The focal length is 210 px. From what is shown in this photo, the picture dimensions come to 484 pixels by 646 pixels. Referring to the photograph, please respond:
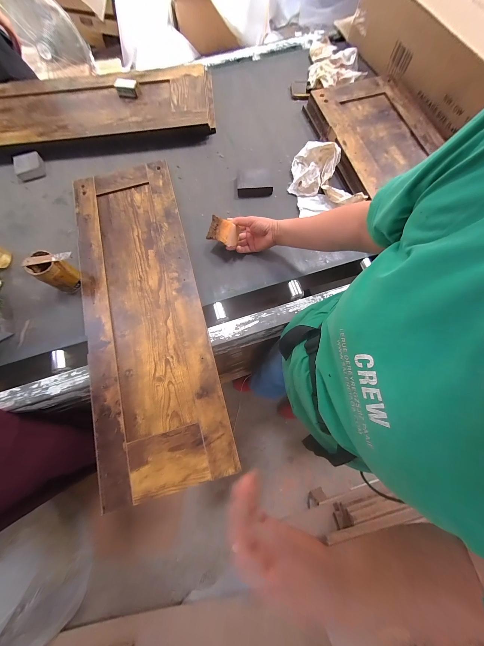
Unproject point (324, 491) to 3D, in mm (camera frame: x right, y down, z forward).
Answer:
(381, 774, 964)

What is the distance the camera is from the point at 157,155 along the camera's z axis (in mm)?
630

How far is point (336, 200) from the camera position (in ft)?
1.81

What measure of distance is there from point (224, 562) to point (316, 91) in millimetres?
1796

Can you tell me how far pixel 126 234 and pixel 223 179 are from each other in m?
0.32

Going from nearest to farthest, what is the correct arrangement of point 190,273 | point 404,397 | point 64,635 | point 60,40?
1. point 404,397
2. point 190,273
3. point 64,635
4. point 60,40

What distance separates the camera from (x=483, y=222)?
14.7cm

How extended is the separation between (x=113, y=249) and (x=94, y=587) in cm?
140.1

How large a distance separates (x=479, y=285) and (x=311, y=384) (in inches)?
9.35

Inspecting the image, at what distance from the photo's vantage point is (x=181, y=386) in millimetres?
460

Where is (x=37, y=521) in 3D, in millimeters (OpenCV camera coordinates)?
(-857, 835, 881)

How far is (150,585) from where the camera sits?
0.93 meters

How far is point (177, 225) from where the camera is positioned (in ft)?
1.83

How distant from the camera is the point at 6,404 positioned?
45.5 centimetres

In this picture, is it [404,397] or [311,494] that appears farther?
[311,494]

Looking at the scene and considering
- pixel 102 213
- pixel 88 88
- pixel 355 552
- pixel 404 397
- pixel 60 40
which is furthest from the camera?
pixel 60 40

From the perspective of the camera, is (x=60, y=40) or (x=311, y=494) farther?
(x=60, y=40)

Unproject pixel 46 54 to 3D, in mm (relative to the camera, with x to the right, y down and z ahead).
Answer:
(-1231, -1692, 1321)

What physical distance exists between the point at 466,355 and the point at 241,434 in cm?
113.1

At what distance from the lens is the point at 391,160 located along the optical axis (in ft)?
1.82

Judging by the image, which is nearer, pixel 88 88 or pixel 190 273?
pixel 190 273

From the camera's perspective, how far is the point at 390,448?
7.54 inches

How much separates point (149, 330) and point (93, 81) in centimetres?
83.7
